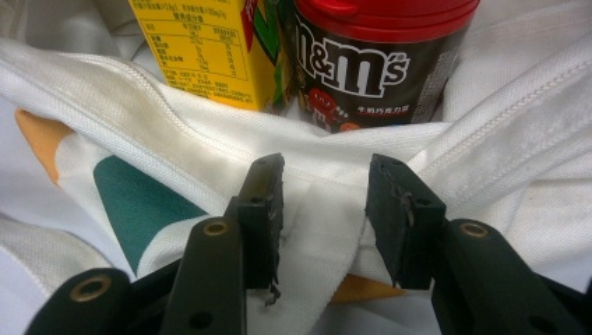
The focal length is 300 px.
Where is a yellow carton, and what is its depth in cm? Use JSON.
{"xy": [212, 38], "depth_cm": 10.2}
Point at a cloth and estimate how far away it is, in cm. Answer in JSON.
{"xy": [90, 97], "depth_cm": 10.3}
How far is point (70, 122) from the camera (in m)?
0.095
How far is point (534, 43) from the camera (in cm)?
11.5
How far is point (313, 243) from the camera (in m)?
0.089
